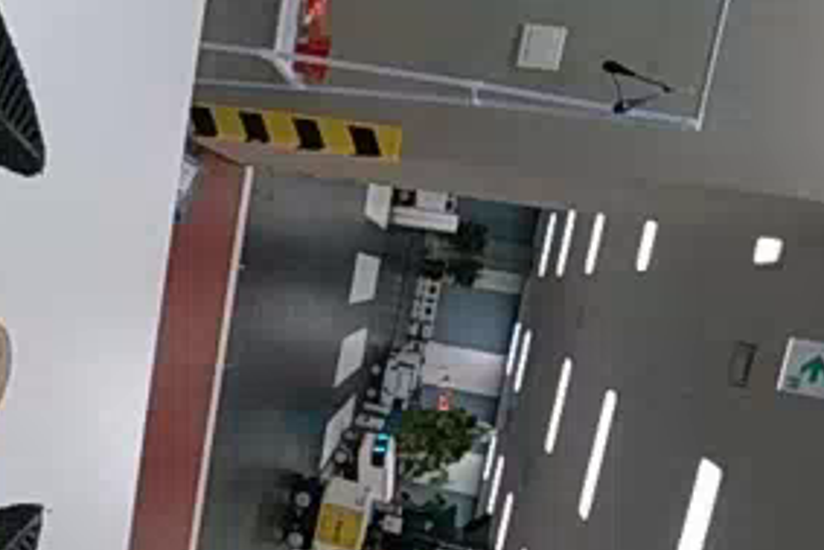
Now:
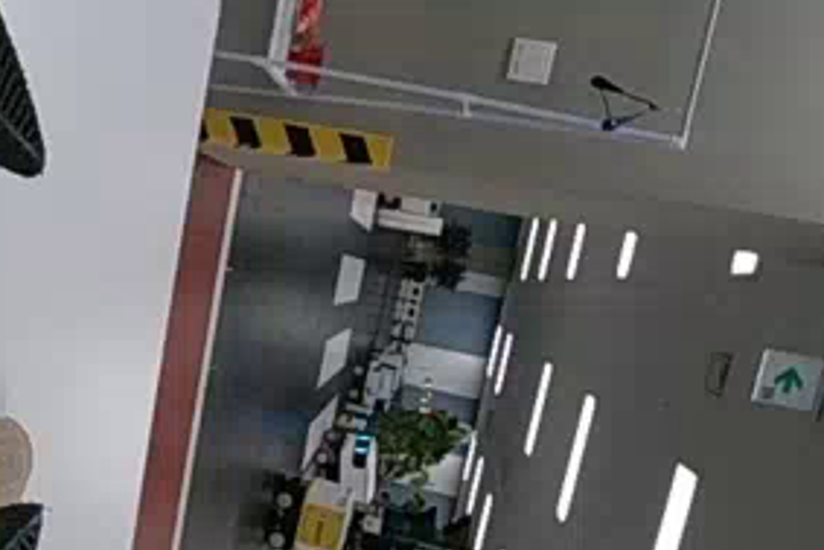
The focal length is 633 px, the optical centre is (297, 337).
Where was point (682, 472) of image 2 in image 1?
[707, 467]
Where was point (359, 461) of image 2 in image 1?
[377, 460]
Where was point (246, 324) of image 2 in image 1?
[257, 324]
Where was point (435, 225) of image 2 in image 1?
[451, 222]
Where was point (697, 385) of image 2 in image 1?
[720, 377]
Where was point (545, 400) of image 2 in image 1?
[566, 397]
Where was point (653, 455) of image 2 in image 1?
[677, 450]
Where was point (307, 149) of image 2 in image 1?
[316, 143]
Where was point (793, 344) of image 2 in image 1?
[818, 333]
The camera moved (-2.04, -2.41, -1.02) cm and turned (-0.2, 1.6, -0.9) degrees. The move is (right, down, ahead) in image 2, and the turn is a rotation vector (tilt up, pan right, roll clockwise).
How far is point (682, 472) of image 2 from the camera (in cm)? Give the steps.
Match in image 1: (707, 467)
Lens distortion: small
With the camera's turn undone = (707, 467) rotated by (0.2, -1.6, 0.9) degrees = (680, 469)
Shift in y = 469 − 472 = -3 px, too small to triangulate
Estimated depth ≈ 371.5 cm
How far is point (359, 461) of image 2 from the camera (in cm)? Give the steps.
Match in image 1: (377, 460)
Lens distortion: small
With the camera's turn undone = (377, 460) rotated by (0.2, -1.6, 0.9) degrees = (357, 458)
Shift in y = 458 − 461 = -3 px, too small to triangulate
Estimated depth ≈ 745.3 cm
